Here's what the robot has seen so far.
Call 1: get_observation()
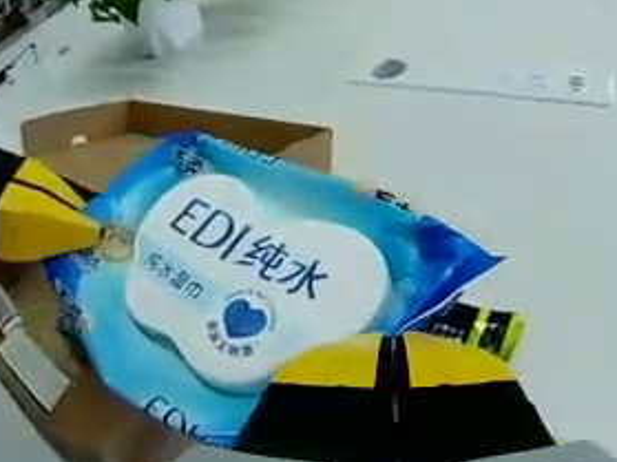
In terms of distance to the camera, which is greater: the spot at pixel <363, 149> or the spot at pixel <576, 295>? spot at pixel <363, 149>
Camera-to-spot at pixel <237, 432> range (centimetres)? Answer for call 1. 13.5
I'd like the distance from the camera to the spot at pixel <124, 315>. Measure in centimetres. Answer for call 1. 16.7
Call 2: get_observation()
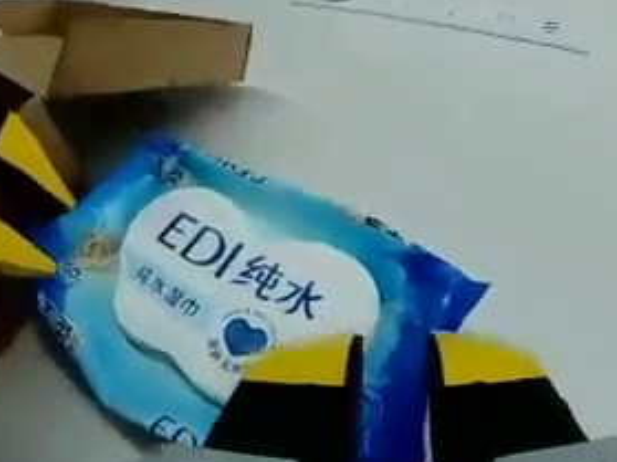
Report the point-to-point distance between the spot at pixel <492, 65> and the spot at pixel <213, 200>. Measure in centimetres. 23.0
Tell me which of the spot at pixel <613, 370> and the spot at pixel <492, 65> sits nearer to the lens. spot at pixel <613, 370>
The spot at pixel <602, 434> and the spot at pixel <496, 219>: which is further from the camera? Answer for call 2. spot at pixel <496, 219>
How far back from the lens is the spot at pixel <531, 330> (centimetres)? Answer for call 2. 17.6
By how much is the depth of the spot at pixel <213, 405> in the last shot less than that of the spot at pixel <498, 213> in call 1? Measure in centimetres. 17.9
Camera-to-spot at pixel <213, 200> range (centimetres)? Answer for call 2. 19.9
